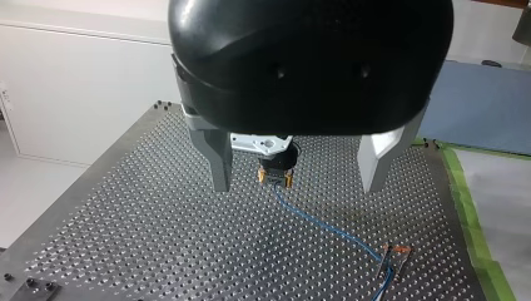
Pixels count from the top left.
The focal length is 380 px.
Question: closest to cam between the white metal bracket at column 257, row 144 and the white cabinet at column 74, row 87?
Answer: white metal bracket

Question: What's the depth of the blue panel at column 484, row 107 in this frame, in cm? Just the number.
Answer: 118.4

